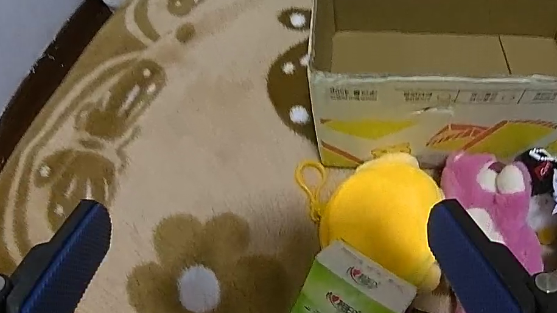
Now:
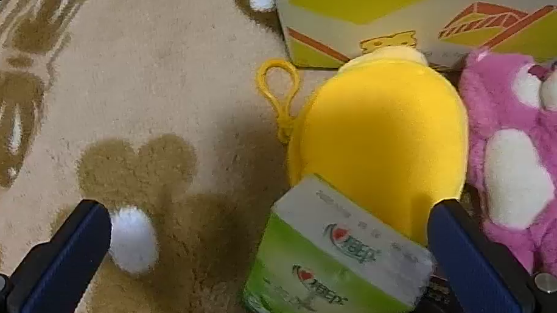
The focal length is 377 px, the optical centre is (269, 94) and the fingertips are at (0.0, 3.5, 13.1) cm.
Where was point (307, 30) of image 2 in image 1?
[335, 143]
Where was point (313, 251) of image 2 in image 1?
[339, 281]
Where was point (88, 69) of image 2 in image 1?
[158, 158]
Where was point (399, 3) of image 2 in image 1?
[398, 127]
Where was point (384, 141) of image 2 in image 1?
[386, 217]
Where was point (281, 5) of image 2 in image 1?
[318, 127]
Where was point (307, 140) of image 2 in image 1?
[333, 218]
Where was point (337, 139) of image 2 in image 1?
[354, 216]
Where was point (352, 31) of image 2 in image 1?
[365, 143]
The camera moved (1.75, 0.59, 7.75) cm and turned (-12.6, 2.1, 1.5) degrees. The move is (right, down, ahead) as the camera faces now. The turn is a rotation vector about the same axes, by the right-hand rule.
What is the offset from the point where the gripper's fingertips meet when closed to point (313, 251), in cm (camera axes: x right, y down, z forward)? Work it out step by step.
Match in image 1: (339, 281)
Lens distortion: too large to triangulate
Depth: about 10.2 cm
Right of the camera: about 1.3 cm
Down from the camera: about 4.6 cm
Offset = (right, down, depth) - fingertips = (1.3, 4.6, 10.2) - (0.0, 3.5, 13.1) = (1.3, 1.1, -2.9) cm
Would the fingertips close on that exact spot? maybe
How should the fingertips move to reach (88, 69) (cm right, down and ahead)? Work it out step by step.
Match in image 1: (158, 158)
Lens distortion: too large to triangulate
Depth: about 23.7 cm
Right of the camera: about -12.4 cm
Down from the camera: about -1.7 cm
Offset = (right, down, depth) - fingertips = (-12.4, -1.7, 23.7) - (0.0, 3.5, 13.1) = (-12.4, -5.2, 10.6) cm
Would the fingertips close on that exact spot? no
